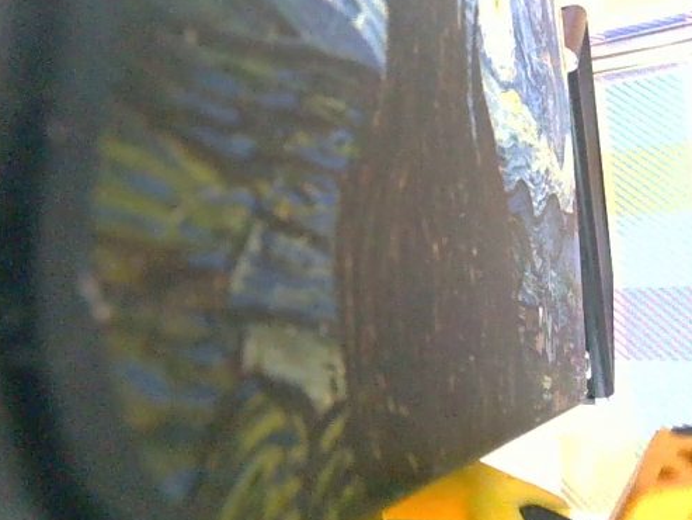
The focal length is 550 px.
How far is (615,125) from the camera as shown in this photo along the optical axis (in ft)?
2.316

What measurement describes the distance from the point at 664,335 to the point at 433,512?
0.684m

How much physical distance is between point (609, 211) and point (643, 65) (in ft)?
0.618

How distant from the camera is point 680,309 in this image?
25.51 inches

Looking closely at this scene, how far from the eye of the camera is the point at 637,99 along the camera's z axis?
0.697 metres

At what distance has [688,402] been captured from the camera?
2.074 feet

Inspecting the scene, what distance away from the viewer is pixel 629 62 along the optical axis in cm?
68.6

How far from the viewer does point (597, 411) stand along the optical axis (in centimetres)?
67.2

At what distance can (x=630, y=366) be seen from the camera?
2.174 feet

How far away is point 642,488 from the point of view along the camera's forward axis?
0.137m

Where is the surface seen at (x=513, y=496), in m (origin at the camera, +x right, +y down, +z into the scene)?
(0.020, 0.028, 0.066)

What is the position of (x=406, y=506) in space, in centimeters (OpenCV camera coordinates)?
(0.8, 3.1, 7.1)

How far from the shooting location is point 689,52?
0.659m

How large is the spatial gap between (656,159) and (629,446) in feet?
1.139

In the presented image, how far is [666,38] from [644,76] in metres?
0.049

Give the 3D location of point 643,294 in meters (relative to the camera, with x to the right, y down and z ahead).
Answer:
(0.358, 0.041, 0.666)
